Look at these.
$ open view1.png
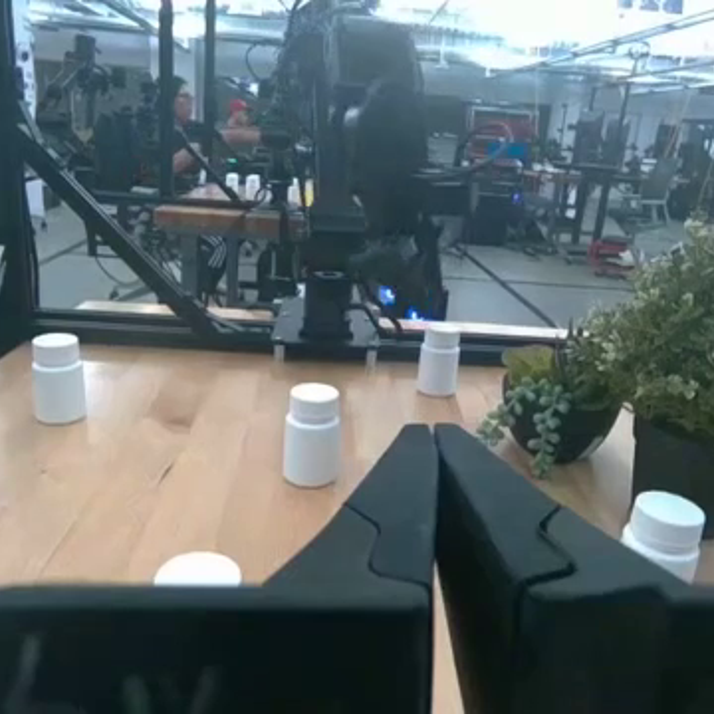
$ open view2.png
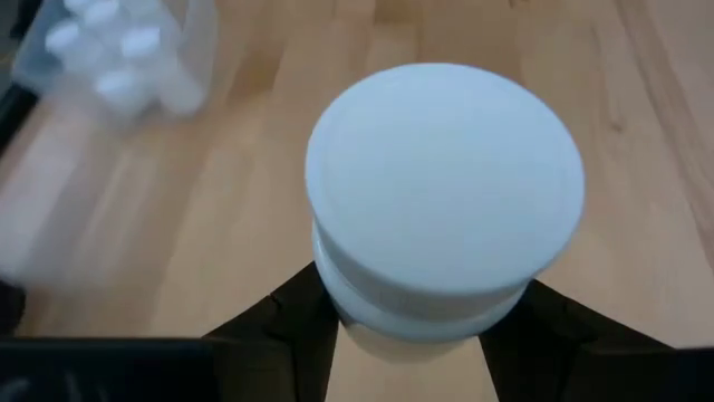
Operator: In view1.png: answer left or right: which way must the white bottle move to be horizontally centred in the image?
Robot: right
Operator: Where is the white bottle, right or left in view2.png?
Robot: left
